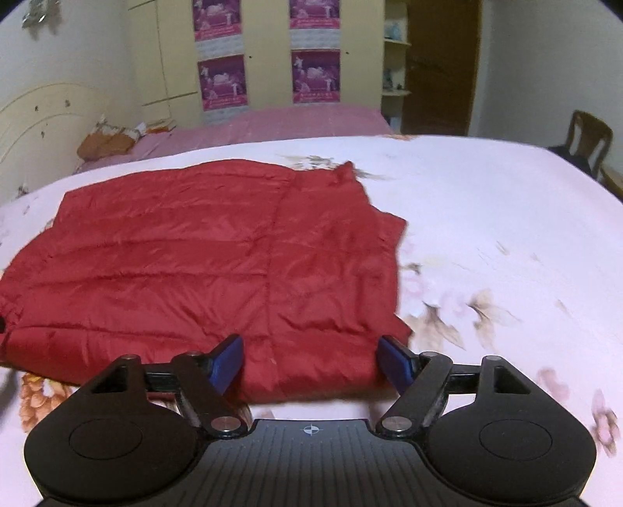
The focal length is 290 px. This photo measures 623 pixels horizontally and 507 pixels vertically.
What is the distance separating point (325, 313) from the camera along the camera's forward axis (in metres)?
0.190

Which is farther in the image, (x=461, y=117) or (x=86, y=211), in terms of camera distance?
(x=461, y=117)

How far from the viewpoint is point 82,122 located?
1209mm

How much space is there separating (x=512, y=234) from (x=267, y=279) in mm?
292

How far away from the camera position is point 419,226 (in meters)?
0.306

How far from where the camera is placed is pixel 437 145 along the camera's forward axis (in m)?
0.501

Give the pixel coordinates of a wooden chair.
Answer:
(587,137)

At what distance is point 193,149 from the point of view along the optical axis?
1.370 m

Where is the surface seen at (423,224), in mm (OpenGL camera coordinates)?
(125, 50, -307)

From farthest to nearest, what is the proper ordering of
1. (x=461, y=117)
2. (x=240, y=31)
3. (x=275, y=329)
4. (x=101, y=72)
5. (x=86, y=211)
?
1. (x=461, y=117)
2. (x=240, y=31)
3. (x=101, y=72)
4. (x=86, y=211)
5. (x=275, y=329)

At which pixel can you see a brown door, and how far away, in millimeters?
(439, 66), 2140 millimeters

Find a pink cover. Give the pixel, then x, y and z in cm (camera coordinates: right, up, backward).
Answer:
[272,121], at (-23.2, 86.1, -153.2)

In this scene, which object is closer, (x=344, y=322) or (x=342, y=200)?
(x=344, y=322)

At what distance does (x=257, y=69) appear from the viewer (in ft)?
6.081

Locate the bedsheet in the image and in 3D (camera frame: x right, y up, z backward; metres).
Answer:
(506,233), at (0.233, 0.043, -0.292)

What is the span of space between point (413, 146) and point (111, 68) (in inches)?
88.67

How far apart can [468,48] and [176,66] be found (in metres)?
2.740

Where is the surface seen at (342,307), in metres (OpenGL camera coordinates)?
(0.020, -0.026, -0.195)

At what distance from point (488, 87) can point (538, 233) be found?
3053 millimetres

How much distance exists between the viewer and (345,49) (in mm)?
1771

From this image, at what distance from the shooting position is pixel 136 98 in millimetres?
1791
